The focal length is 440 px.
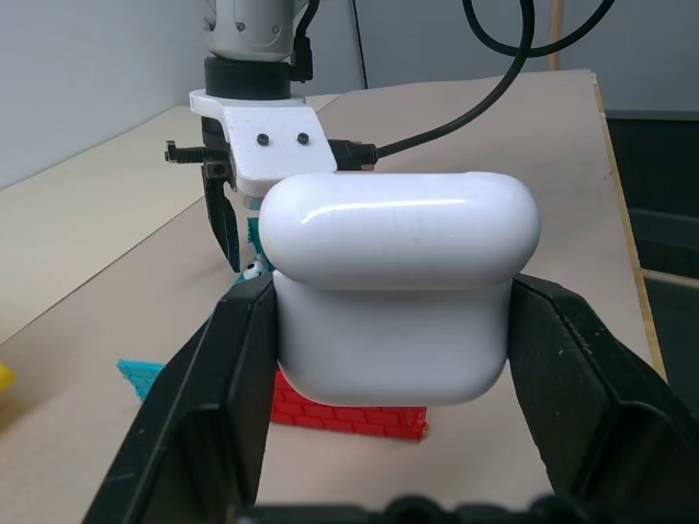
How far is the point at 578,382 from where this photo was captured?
66 mm

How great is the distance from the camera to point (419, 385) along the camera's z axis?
90mm

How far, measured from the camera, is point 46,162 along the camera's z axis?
661mm

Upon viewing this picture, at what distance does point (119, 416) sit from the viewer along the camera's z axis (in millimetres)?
212

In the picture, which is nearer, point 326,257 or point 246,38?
point 326,257

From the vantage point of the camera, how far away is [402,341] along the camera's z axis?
0.287 feet

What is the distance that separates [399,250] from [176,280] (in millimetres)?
279

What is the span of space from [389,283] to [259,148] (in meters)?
0.14

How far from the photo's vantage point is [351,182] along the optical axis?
0.08 metres

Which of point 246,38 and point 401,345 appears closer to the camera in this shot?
point 401,345

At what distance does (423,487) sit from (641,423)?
0.12 m

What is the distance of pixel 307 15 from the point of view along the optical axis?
0.24m

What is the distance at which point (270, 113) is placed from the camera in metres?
0.21

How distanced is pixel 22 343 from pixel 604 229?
0.39 m

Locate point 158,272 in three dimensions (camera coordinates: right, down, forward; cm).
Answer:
(-14.7, 0.8, 33.1)

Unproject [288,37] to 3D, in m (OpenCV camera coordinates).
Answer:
(-0.033, -0.120, 0.229)

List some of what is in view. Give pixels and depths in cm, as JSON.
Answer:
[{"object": "case", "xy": [397, 286], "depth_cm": 7.8}]

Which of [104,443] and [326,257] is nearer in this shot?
[326,257]
